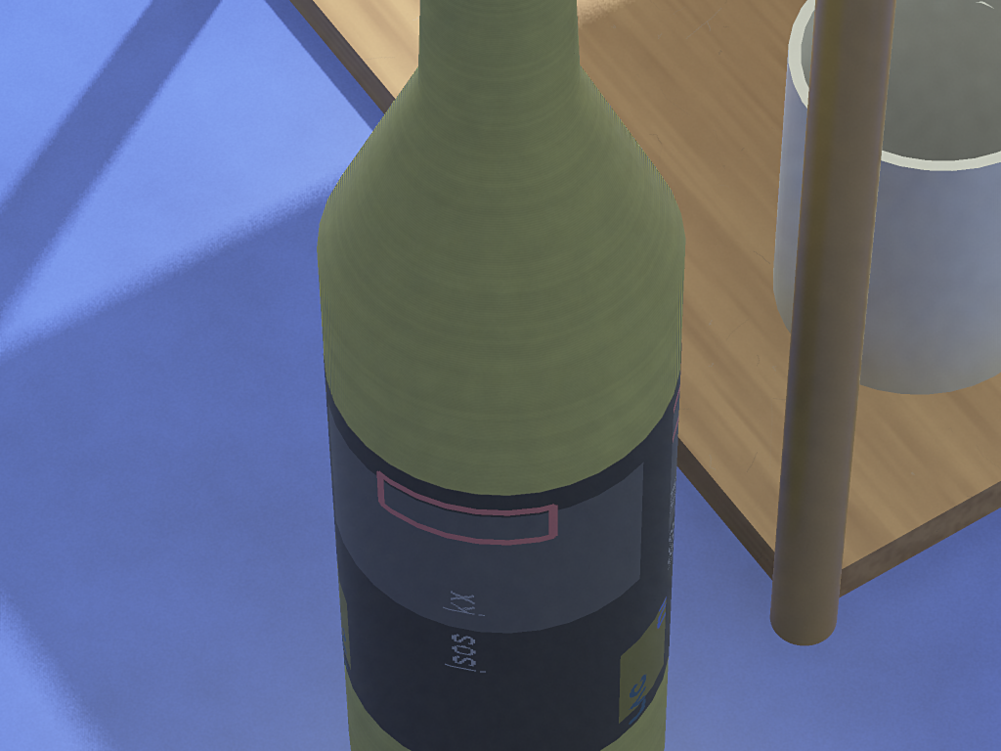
Does the camera see pixel (819,196) at a greater distance than pixel (62,436)?
[A] Yes
[B] No
[B]
Does the camera see pixel (326,173) at a greater distance than pixel (352,632)?
[A] Yes
[B] No
[A]
the depth at pixel (296,737)?
[A] 24.0in
[B] 14.0in
[C] 41.3in
[D] 71.2in
[C]
Estimate how far from the lens pixel (295,409) is.
[A] 43.7in
[B] 285.2in
[C] 81.6in
[D] 152.6in
[A]
How far off is pixel (320,443) from whoever took this picture?
[A] 93.0in
[B] 43.4in
[B]
In the actual world, pixel (296,737) is how far from pixel (326,173)?
[A] 0.7in
[B] 1.6in
[C] 3.3in
[D] 6.9in
[D]
